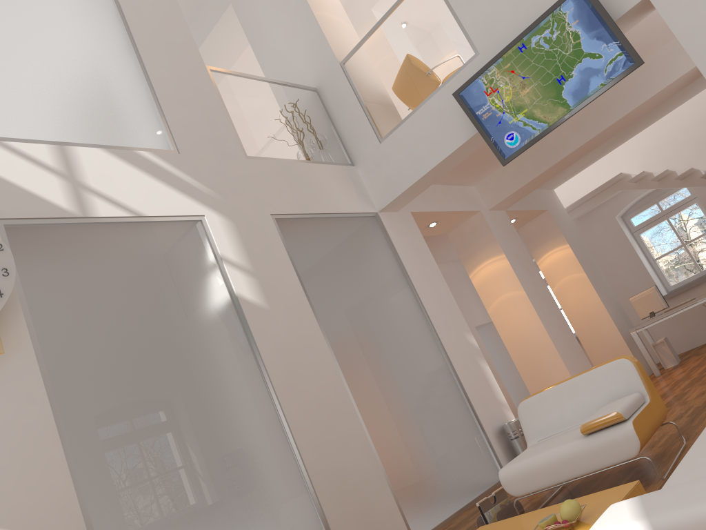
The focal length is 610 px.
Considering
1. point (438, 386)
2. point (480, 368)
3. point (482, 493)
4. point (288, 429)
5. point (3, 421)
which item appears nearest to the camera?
point (3, 421)

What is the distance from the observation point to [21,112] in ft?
14.1

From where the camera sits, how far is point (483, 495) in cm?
550

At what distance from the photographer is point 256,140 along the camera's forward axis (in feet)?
19.4

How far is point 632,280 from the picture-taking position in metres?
11.1

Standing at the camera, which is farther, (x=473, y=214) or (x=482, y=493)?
(x=473, y=214)

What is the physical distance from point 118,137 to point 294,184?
67.2 inches

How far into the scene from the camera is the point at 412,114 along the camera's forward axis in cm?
625

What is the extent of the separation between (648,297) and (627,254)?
2.13 meters

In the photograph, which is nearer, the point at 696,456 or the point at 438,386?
the point at 696,456

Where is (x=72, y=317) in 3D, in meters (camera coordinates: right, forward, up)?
(-1.75, 3.81, -0.33)

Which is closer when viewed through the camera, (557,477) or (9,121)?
(557,477)

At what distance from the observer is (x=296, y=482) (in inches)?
169

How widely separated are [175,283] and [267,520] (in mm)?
1759

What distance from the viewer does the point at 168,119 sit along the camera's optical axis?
206 inches

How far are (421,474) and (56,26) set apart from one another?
15.5 feet

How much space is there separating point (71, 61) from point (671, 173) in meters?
8.92

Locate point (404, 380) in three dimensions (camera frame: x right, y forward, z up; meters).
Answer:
(0.47, 5.58, -1.05)

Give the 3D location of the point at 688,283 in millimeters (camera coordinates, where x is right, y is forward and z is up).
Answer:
(5920, 10791, -322)

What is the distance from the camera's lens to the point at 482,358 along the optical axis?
6.58 meters

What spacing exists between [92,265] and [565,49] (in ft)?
13.2

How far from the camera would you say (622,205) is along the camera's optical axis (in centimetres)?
1108

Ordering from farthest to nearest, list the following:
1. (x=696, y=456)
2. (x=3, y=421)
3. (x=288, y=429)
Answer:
(x=288, y=429) > (x=3, y=421) > (x=696, y=456)
